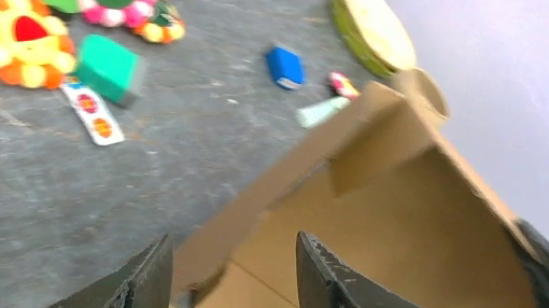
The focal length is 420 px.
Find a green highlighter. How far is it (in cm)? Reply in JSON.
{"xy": [109, 68], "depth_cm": 31.7}
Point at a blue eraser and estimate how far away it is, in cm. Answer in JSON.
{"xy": [283, 63], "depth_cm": 49.0}
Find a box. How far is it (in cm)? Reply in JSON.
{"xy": [449, 246], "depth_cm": 30.4}
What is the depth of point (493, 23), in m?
0.735
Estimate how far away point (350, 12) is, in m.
0.667
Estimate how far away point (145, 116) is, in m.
0.349
